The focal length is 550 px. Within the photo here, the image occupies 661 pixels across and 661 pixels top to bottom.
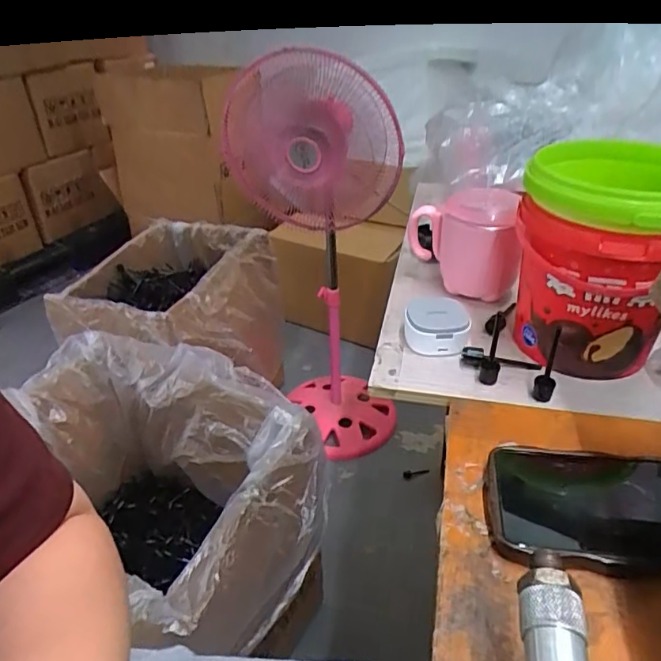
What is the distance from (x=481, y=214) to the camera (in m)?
0.487

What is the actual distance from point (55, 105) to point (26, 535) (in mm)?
2282

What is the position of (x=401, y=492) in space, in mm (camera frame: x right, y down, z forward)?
(165, 378, 1284)

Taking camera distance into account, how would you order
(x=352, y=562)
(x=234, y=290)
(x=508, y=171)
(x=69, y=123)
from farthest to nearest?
(x=69, y=123)
(x=234, y=290)
(x=352, y=562)
(x=508, y=171)

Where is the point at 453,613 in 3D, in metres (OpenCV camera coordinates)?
(0.063, 0.145, 0.281)

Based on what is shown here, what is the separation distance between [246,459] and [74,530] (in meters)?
0.521

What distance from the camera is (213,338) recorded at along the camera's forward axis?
1134 mm

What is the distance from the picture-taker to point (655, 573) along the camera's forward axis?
0.292 metres

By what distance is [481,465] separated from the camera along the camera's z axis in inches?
14.17

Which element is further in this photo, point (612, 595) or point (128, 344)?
point (128, 344)

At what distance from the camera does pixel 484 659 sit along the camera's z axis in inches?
10.41

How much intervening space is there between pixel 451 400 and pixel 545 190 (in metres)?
0.166

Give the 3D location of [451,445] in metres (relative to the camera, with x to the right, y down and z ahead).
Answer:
(0.084, 0.080, 0.383)

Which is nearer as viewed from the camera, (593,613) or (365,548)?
(593,613)

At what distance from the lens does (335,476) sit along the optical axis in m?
1.321

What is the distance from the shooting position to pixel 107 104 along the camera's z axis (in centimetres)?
188.3

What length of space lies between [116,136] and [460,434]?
6.327 ft

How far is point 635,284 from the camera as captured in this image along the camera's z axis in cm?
37.9

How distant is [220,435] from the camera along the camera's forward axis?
2.679 feet

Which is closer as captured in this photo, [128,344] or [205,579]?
[205,579]

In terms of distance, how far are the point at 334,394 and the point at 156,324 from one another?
59.3 centimetres

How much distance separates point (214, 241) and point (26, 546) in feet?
3.981

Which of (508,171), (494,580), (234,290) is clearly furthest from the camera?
(234,290)
